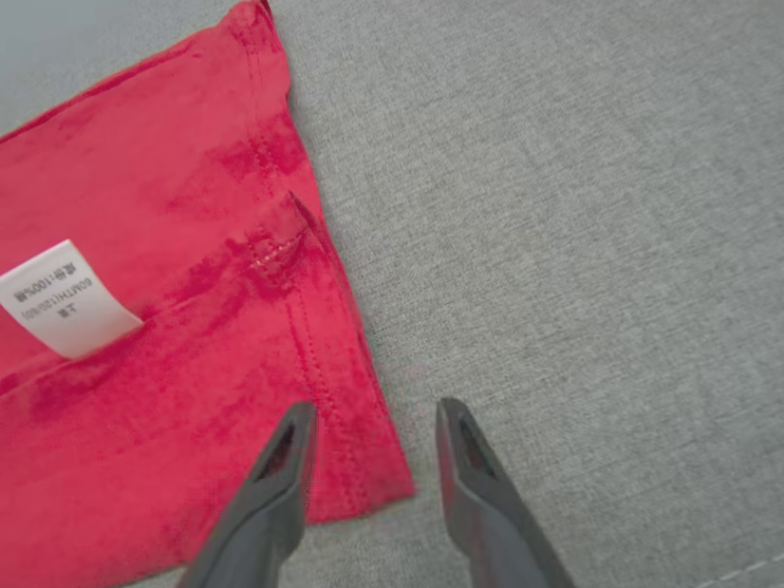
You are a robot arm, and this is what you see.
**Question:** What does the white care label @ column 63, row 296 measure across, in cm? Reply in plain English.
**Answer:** The width across the white care label @ column 63, row 296 works out to 3.2 cm.

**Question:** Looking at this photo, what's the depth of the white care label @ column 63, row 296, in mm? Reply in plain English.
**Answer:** Along the camera's viewing axis, the white care label @ column 63, row 296 is 127 mm out.

